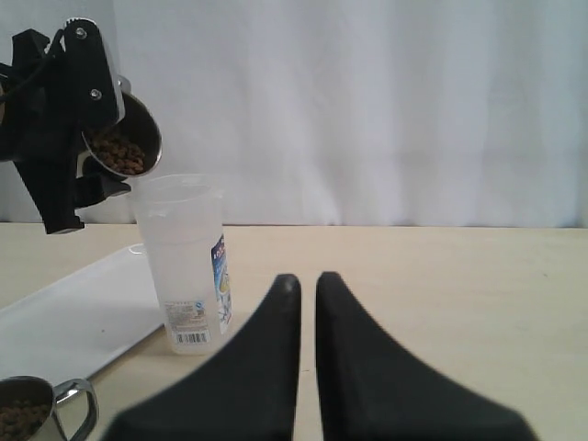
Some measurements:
- The tray near (73, 312) is it farther from camera than the spot at pixel (303, 71)? Return a boolean.
- False
- what is distance of the spot at pixel (256, 344) to the camera
- Looks like 8.0 cm.
- Compute the depth of the spot at pixel (458, 197) in camera coordinates.
- Around 66.8 cm.
